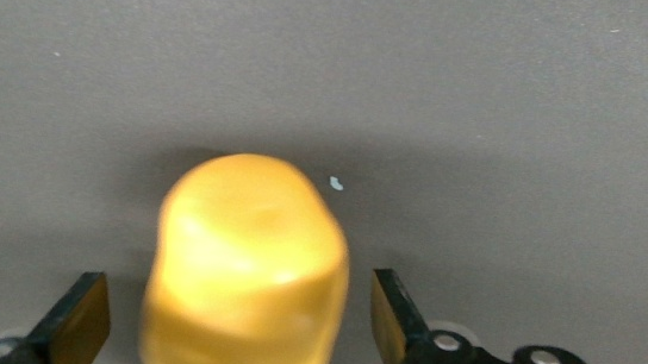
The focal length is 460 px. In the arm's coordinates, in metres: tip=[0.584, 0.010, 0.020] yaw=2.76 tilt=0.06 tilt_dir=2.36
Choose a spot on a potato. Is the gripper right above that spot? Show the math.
Potato: at (244, 282)
Spot straight below the gripper: (241, 301)
Error right in the image ~ 0.001 m
Error up in the image ~ 0.021 m
Image right, in the arm's axes = (cos(yaw), sin(yaw)) = (cos(2.76), sin(2.76)) = (-0.928, 0.372)
Image up, in the arm's axes = (-sin(yaw), cos(yaw)) = (-0.372, -0.928)
Move = error right * image right + error up * image up = 0.001 * (-0.928, 0.372) + 0.021 * (-0.372, -0.928) = (-0.009, -0.019) m
New position = tip + move = (0.584, 0.010) + (-0.009, -0.019) = (0.575, -0.009) m
Length of the move = sqrt((-0.009)**2 + (-0.019)**2) = 0.021 m
Lined up (within 0.02 m)? 0.021 >= 0.02, so no
